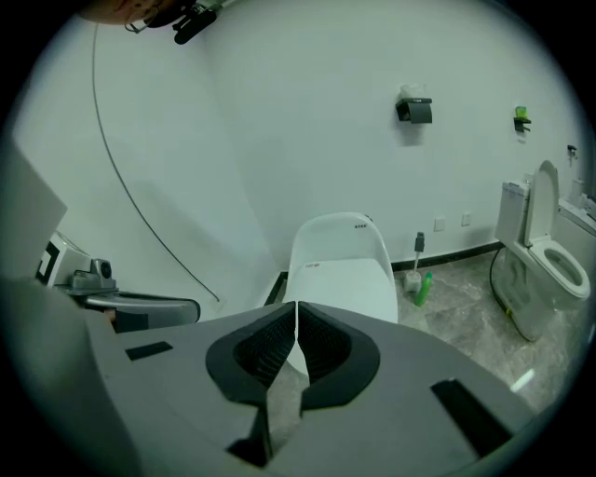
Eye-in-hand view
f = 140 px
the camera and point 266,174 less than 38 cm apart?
No.
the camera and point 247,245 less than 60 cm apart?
No.
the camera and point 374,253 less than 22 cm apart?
No.
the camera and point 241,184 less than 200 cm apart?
Yes.
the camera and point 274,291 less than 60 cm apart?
No.
